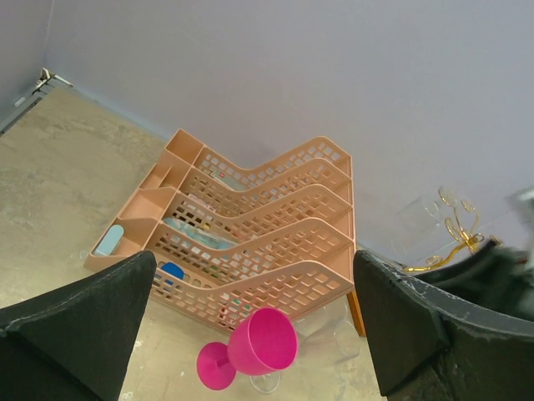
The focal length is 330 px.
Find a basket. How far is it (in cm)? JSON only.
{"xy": [277, 246], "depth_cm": 52.8}
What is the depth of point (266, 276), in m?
0.451
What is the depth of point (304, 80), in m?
0.689
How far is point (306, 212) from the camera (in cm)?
58.1
